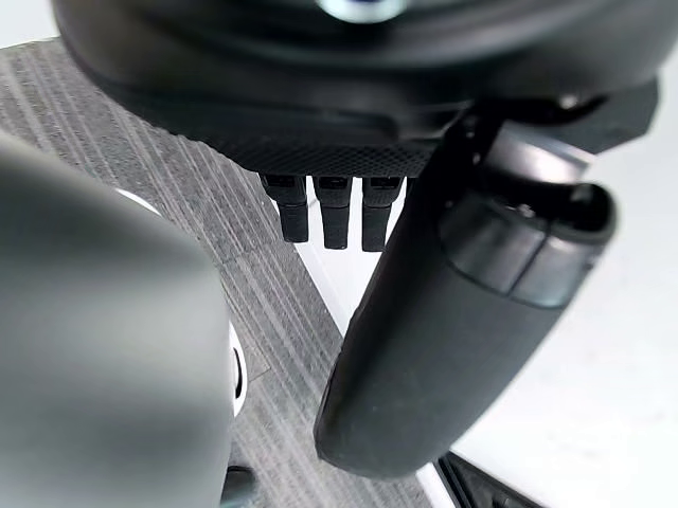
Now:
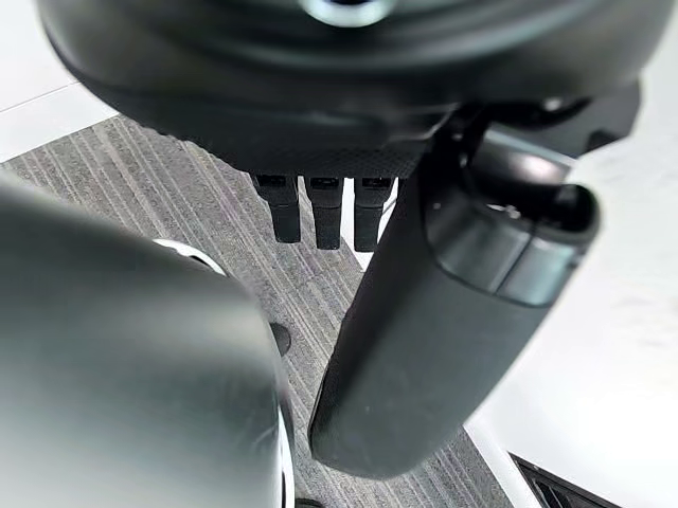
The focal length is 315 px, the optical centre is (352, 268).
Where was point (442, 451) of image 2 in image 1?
hidden
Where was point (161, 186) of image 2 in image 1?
[69, 134]
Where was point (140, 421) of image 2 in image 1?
out of view
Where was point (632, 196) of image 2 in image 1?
hidden
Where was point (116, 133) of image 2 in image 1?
[19, 66]
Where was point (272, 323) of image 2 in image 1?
hidden
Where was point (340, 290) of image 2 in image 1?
[270, 269]
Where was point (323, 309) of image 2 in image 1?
[251, 287]
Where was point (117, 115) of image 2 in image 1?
[23, 46]
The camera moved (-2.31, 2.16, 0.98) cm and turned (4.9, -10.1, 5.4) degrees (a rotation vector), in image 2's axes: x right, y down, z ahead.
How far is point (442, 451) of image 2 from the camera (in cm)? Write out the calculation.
Match in image 1: hidden, so can't triangulate
Estimated depth ~ 60.8 cm
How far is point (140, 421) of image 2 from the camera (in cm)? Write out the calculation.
Match in image 1: out of view, so can't triangulate
Estimated depth ~ 3.6 cm
